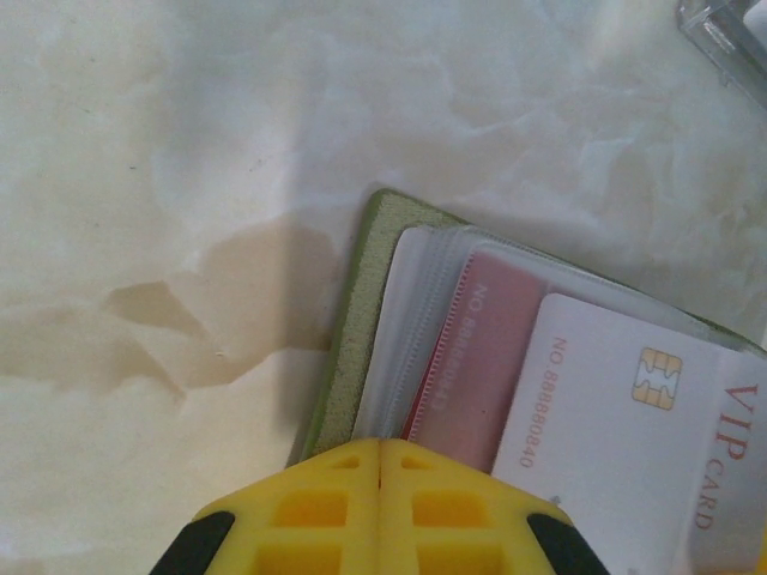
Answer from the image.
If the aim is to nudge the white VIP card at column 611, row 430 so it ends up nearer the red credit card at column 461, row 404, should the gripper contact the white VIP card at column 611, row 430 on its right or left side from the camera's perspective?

Right

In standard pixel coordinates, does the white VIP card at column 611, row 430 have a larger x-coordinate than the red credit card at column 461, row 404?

Yes

